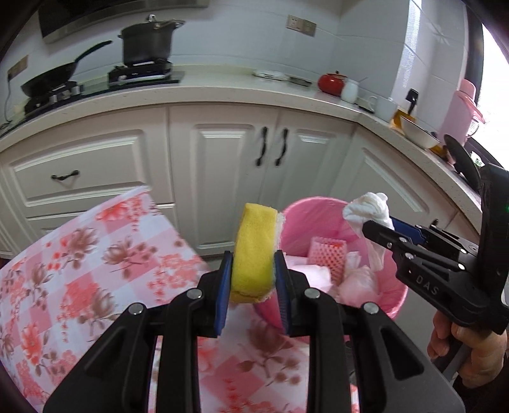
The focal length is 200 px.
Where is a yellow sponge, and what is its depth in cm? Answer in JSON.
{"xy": [253, 257], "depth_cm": 11.6}
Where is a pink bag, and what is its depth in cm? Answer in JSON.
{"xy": [317, 215], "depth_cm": 35.8}
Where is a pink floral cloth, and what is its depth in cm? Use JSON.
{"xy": [119, 254], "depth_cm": 26.0}
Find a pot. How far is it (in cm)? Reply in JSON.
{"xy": [331, 84], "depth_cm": 73.9}
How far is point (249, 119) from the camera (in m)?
0.487
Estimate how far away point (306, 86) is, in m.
0.870
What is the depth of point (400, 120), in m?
0.548
